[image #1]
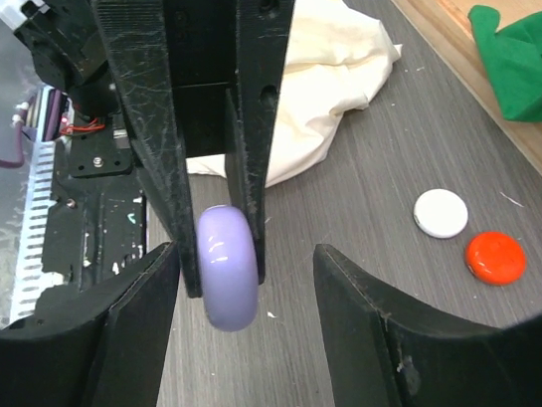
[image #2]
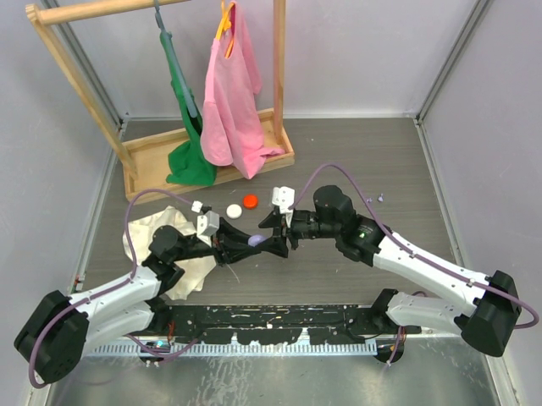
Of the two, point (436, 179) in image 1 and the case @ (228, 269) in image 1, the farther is point (436, 179) in image 1.
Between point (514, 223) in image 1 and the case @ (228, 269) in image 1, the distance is 36 cm.
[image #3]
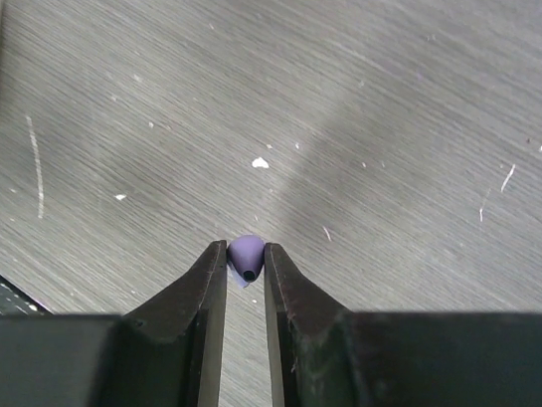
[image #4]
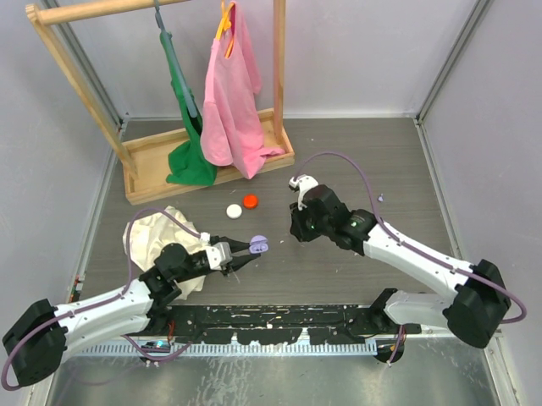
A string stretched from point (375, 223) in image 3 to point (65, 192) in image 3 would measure 23 cm.
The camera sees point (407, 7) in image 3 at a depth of 24 cm.
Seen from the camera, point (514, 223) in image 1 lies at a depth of 39 cm.
